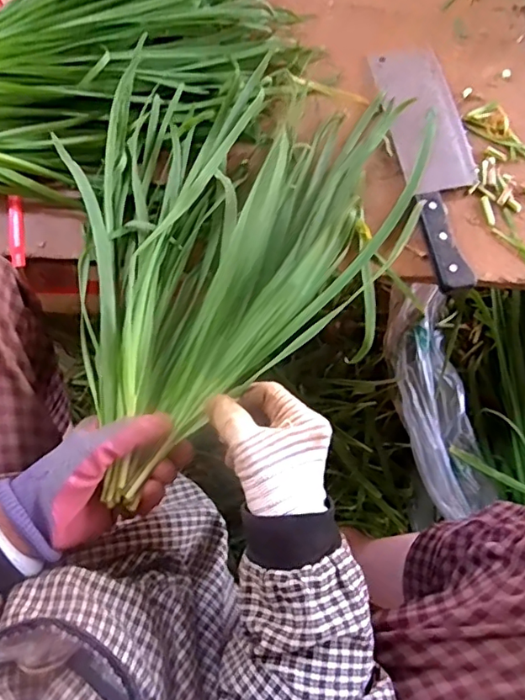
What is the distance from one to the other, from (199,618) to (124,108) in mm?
440

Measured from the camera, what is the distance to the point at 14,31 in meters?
0.476

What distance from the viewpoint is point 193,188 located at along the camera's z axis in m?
0.469

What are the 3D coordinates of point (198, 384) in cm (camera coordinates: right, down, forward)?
(-5.0, 2.7, 42.3)

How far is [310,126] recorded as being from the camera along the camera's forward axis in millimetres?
514

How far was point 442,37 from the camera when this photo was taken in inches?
22.44

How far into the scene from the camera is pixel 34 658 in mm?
321

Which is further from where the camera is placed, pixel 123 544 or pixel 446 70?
pixel 446 70

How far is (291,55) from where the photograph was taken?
0.537 metres

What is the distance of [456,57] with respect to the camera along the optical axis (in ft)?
1.836

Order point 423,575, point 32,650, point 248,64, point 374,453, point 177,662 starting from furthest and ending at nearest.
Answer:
point 374,453, point 248,64, point 423,575, point 177,662, point 32,650

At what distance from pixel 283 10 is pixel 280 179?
8.54 inches

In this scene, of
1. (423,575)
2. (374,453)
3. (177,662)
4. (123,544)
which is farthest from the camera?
(374,453)

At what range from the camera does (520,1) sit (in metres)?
0.590

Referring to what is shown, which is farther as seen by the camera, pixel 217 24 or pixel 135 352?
pixel 217 24

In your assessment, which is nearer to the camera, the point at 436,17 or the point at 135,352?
the point at 135,352

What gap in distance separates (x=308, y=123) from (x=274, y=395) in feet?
0.939

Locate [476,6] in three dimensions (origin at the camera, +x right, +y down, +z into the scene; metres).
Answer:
(0.234, -0.376, 0.585)

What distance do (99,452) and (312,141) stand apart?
0.341 m

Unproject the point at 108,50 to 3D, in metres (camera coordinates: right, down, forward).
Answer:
(-0.142, -0.276, 0.492)

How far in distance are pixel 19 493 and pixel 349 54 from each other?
51.3cm

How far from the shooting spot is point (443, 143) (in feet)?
1.672

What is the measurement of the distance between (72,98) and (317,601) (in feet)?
1.529
